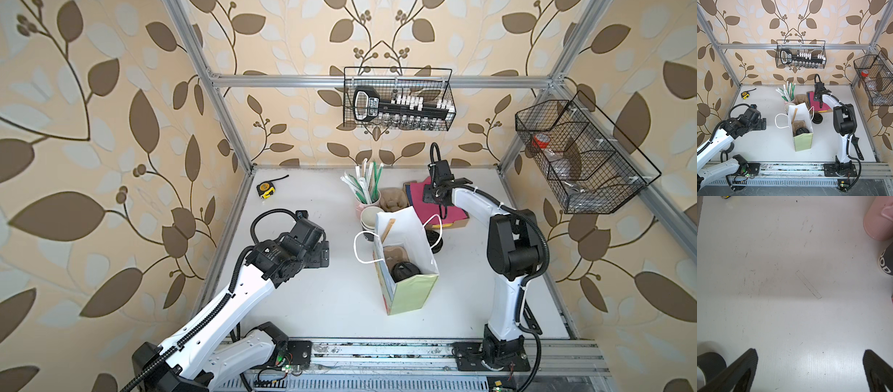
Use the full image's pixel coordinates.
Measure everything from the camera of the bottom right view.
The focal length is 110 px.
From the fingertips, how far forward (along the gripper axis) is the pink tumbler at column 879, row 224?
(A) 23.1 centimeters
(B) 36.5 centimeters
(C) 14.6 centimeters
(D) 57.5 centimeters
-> A
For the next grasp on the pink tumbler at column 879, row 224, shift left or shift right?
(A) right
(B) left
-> A
